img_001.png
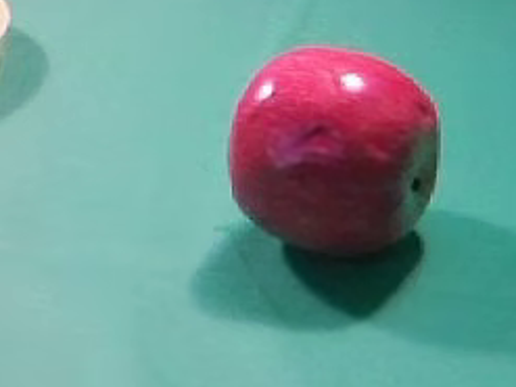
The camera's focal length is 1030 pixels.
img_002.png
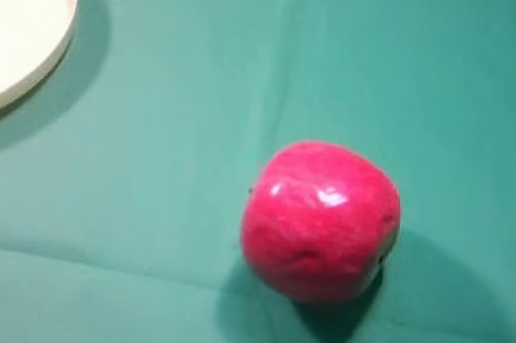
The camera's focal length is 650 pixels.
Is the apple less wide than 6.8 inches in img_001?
Yes
